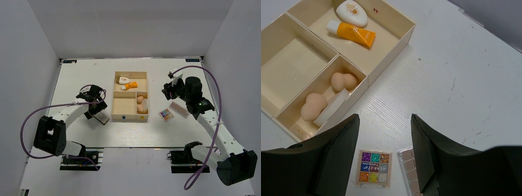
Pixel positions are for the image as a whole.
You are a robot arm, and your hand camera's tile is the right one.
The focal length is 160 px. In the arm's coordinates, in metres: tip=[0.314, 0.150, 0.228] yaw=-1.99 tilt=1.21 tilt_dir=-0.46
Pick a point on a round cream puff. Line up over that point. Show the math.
Round cream puff: pixel (332, 107)
Where the gripper would land: (377, 138)
Error right in the picture ≈ -0.082 m
Error up in the picture ≈ 0.043 m
Picture right, in the arm's axes = (cos(yaw), sin(yaw)) = (cos(-1.99), sin(-1.99)) = (-0.407, -0.913)
Picture up, in the arm's axes = (-sin(yaw), cos(yaw)) = (0.913, -0.407)
Move = error right · picture right + error up · picture up = -0.082 · (-0.407, -0.913) + 0.043 · (0.913, -0.407) = (0.073, 0.057) m
Target = tip + move = (0.314, 0.150) + (0.073, 0.057) = (0.387, 0.207) m
Distance to move = √(0.073² + 0.057²) = 0.093 m
Lined up to begin with (within 0.02 m)? 0.093 ≥ 0.02, so no
